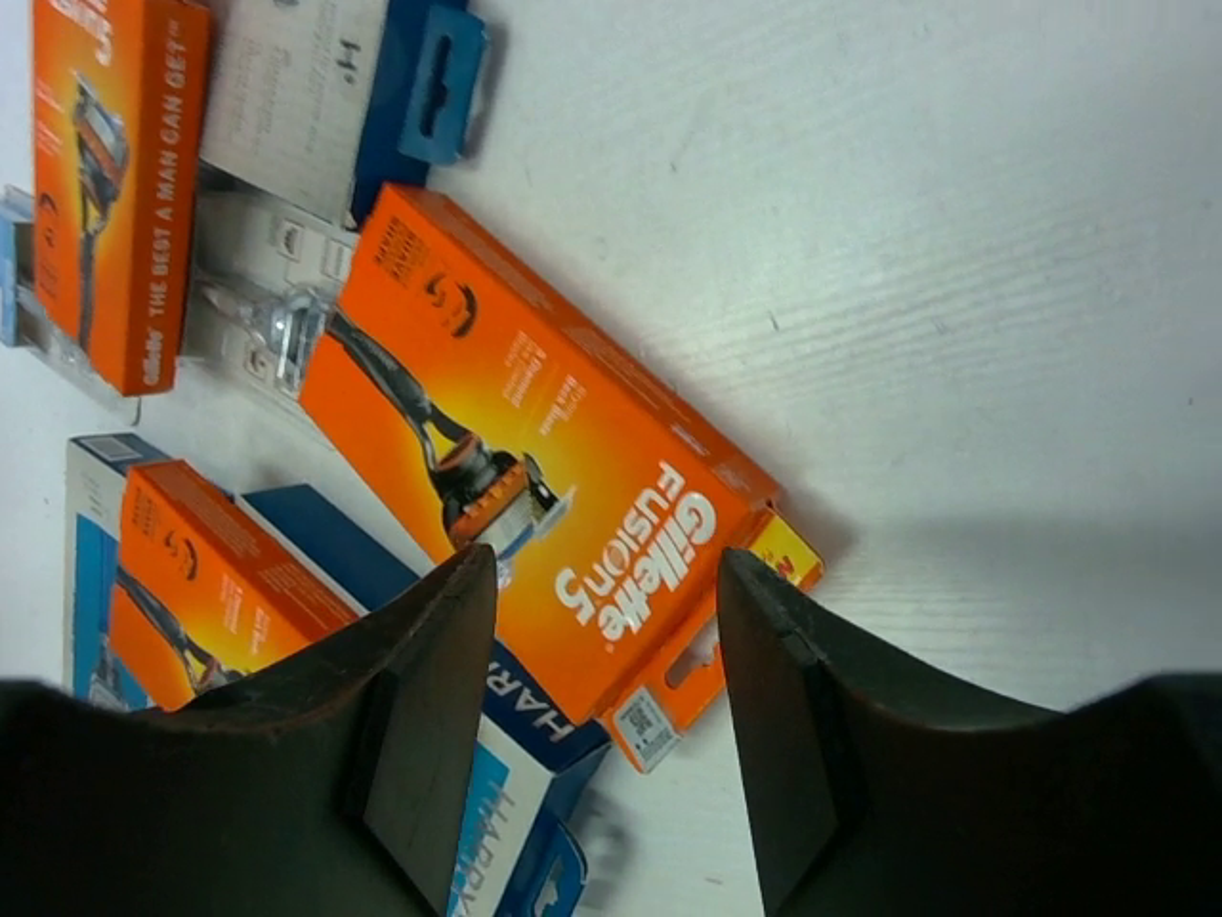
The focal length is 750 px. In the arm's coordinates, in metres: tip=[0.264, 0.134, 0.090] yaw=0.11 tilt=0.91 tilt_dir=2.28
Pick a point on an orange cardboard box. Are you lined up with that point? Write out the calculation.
Orange cardboard box: at (499, 421)
Going straight down, the gripper lands at: (744, 492)
Offset right in the picture ≈ -0.086 m
Offset up in the picture ≈ 0.014 m
Picture right, in the arm's axes = (cos(yaw), sin(yaw)) = (cos(0.11), sin(0.11)) = (0.994, 0.110)
Picture up, in the arm's axes = (-sin(yaw), cos(yaw)) = (-0.110, 0.994)
Move = offset right * picture right + offset up * picture up = -0.086 * (0.994, 0.110) + 0.014 * (-0.110, 0.994) = (-0.087, 0.004) m
Goal = tip + move = (0.264, 0.134) + (-0.087, 0.004) = (0.177, 0.138) m
Distance to move = sqrt((-0.087)^2 + 0.004^2) = 0.087 m
Lined up (within 0.02 m)? 0.087 >= 0.02, so no
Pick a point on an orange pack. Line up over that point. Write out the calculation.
Orange pack: at (214, 602)
Going straight down, the gripper lands at: (744, 492)
Offset right in the picture ≈ -0.206 m
Offset up in the picture ≈ -0.065 m
Picture right, in the arm's axes = (cos(yaw), sin(yaw)) = (cos(0.11), sin(0.11)) = (0.994, 0.110)
Picture up, in the arm's axes = (-sin(yaw), cos(yaw)) = (-0.110, 0.994)
Move = offset right * picture right + offset up * picture up = -0.206 * (0.994, 0.110) + (-0.065) * (-0.110, 0.994) = (-0.198, -0.087) m
Goal = tip + move = (0.264, 0.134) + (-0.198, -0.087) = (0.066, 0.047) m
Distance to move = sqrt((-0.198)^2 + (-0.087)^2) = 0.216 m
Lined up before the move (within 0.02 m)? 0.216 >= 0.02, so no
